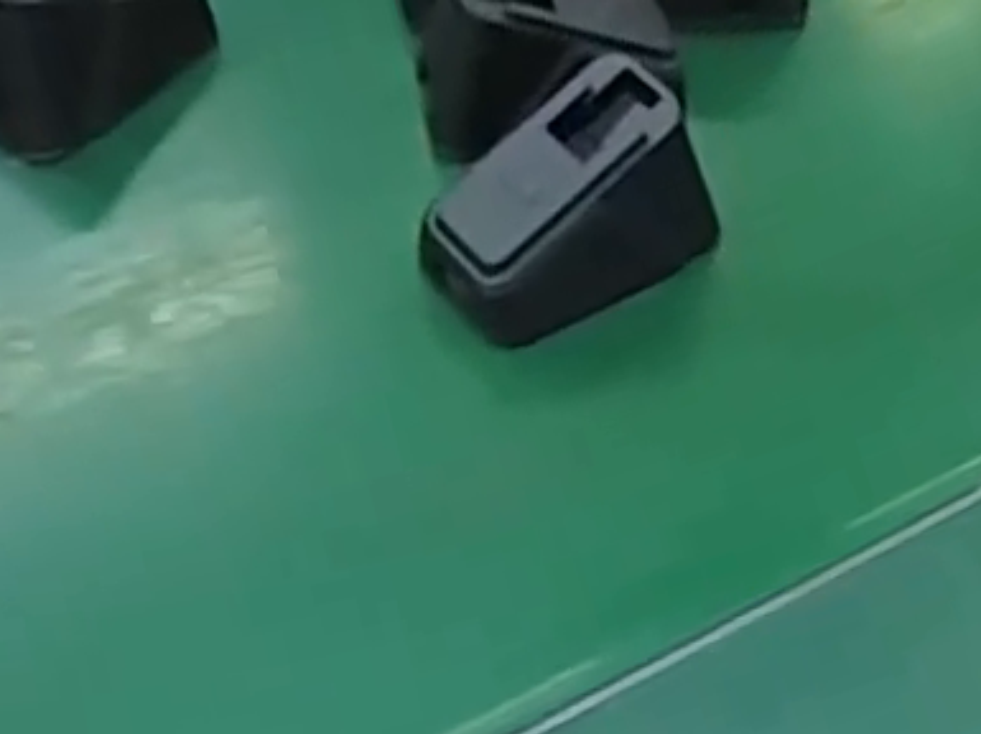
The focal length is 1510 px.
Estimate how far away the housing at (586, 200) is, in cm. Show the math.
Opposite edges: (450, 302), (682, 104)
Actual size ≈ 7.2 cm
Size in pixels = √((682 − 450)² + (302 − 104)²) = 305 px
Depth = focal length × actual size / size in pixels = 1510 × 7.2 / 305 = 35.6 cm
